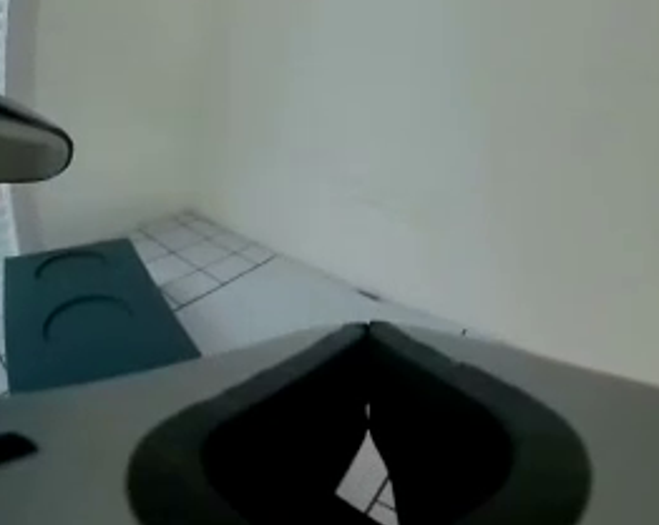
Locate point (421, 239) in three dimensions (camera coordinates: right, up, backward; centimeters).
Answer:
(11.1, 2.5, -46.0)

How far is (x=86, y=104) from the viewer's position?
1.540ft

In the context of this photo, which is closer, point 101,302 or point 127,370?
point 127,370

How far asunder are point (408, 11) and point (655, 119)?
291 millimetres

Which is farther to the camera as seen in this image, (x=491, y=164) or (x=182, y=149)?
(x=182, y=149)

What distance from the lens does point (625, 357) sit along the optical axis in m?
0.375

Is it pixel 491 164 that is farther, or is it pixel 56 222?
pixel 56 222

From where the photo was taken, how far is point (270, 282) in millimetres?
535

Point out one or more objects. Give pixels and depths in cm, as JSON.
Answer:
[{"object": "teal panel", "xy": [94, 312], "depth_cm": 33.7}]

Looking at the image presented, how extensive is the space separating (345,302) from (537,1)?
421 millimetres

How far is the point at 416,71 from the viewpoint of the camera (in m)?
0.382

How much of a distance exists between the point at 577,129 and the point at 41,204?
681mm

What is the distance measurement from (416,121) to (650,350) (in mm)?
379

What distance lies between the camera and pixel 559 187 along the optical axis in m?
0.348

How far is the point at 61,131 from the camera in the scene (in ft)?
0.578

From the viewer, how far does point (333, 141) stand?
478 millimetres

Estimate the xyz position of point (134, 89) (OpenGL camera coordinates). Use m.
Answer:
(-0.308, 0.248, -0.514)

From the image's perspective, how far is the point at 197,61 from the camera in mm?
566
